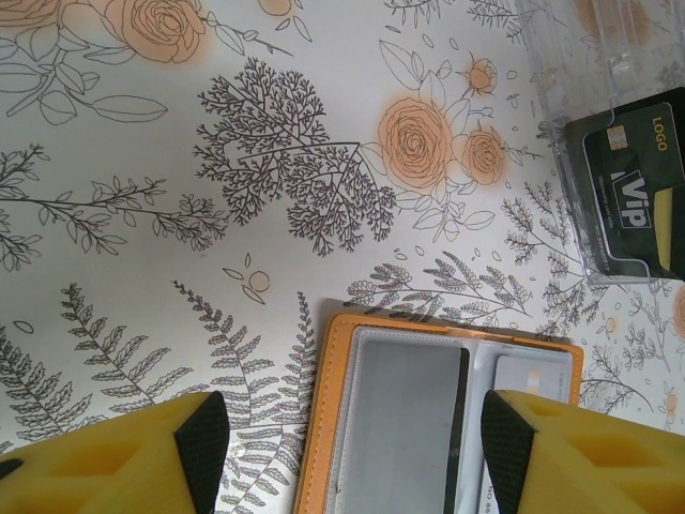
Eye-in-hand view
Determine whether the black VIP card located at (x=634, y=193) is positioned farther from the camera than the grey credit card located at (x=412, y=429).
yep

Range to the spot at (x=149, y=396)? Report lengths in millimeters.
130 mm.

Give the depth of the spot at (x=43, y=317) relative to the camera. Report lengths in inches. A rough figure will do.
5 in, roughly.

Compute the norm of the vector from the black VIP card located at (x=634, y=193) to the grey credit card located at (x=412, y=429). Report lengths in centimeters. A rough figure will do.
16 cm

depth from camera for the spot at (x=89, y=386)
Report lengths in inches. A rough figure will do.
It's roughly 5 in from the lens.

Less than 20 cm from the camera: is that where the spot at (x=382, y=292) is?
yep

